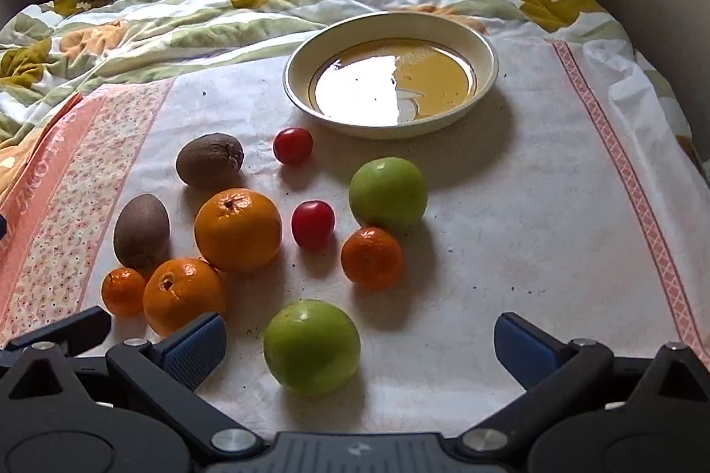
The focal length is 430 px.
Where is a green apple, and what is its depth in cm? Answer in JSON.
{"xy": [311, 342], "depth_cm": 21.4}
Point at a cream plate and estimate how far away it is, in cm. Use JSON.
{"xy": [387, 74], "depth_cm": 41.1}
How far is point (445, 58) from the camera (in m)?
0.413
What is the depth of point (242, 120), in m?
0.409
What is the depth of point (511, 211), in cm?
30.1
